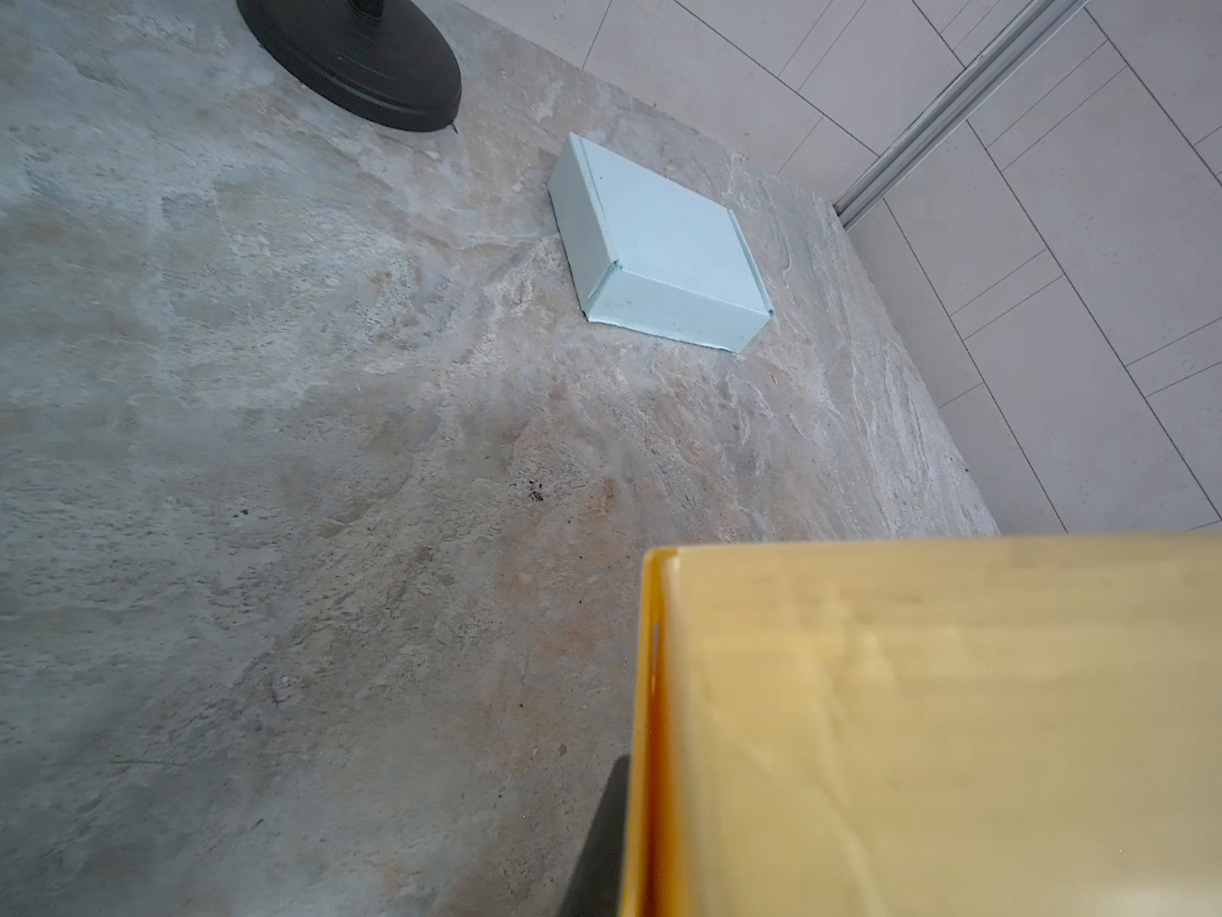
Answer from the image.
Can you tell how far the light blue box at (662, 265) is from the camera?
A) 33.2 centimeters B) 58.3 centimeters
A
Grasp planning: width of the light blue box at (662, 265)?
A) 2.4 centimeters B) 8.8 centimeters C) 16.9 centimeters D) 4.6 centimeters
C
